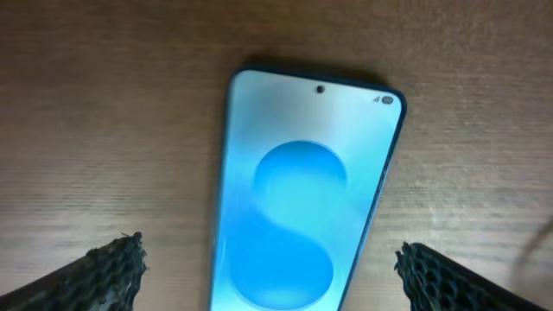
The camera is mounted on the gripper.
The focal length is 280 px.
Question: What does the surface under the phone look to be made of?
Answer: It looks like wood, or a wood-grain finish.

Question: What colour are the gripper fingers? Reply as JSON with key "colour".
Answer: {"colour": "black"}

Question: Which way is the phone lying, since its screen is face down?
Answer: The phone's screen is actually facing up.

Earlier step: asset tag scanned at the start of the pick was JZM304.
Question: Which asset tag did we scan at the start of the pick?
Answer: Asset tag JZM304

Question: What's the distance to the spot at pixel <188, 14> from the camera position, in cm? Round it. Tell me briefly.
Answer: It's roughly 12 cm from the lens.

